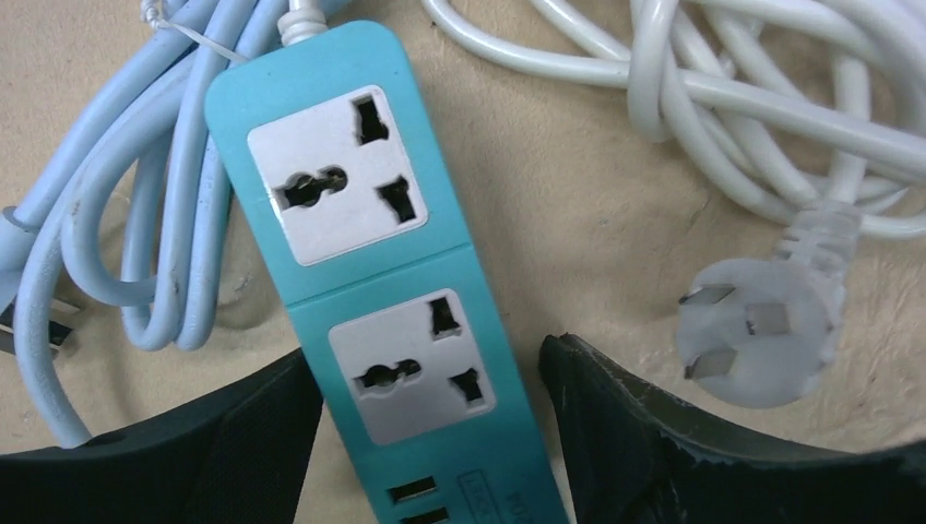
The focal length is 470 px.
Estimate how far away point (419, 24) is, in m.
0.15
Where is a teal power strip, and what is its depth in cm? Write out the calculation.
Pixel: (319, 124)
Edges: (296, 330), (480, 265)
Apparent size = √((480 - 296)² + (330 - 265)²) = 195 px
Real size ≈ 4.3 cm
Distance = focal length × real size / apparent size = 470 × 4.3 / 195 = 10.4 cm
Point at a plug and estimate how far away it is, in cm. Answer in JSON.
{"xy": [760, 308], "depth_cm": 10.2}
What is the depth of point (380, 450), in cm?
10.9
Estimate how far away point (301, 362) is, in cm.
12.2
